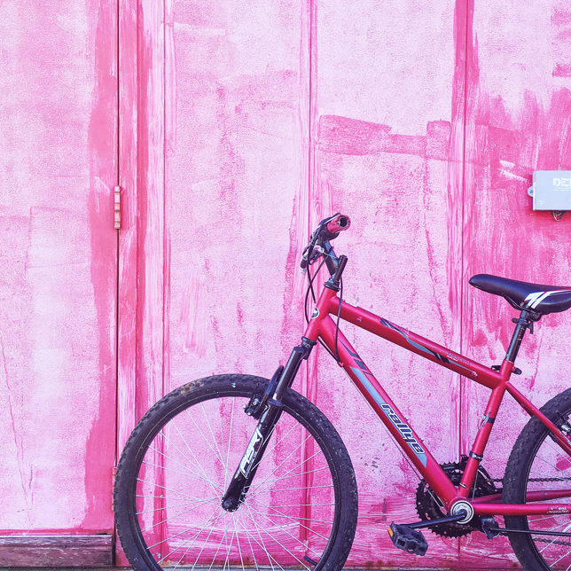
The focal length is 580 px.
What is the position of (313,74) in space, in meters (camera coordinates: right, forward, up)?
(0.13, 2.69, 0.96)

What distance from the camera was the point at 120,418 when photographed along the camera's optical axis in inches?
104

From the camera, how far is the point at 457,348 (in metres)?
2.67

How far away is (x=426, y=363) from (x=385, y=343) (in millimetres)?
209

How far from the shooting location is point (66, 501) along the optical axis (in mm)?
2641

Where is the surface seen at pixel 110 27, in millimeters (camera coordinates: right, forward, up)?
(-786, 2651, 1158)

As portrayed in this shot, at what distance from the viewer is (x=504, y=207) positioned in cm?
269

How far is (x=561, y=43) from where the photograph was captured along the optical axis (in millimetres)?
2689

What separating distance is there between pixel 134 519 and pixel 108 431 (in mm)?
542

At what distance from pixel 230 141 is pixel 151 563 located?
1.81m

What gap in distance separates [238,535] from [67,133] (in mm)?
1990

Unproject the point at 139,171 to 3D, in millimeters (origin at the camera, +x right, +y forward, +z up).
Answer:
(-666, 2678, 519)

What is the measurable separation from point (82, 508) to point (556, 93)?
2.87 meters

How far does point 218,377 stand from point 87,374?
78 centimetres

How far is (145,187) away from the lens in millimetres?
2676

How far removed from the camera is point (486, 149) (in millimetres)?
2694

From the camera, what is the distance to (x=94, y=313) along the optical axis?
8.74 ft

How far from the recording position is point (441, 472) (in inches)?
87.1
